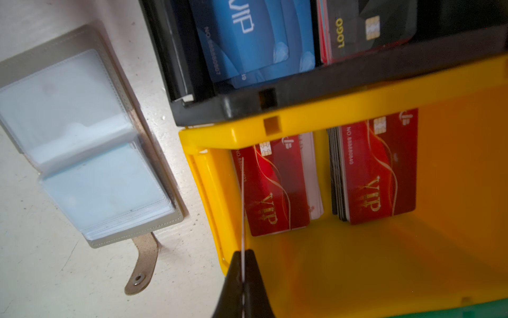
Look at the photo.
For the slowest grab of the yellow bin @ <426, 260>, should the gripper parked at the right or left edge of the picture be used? left
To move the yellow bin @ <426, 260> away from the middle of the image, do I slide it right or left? right
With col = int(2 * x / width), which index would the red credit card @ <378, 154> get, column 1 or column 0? column 1
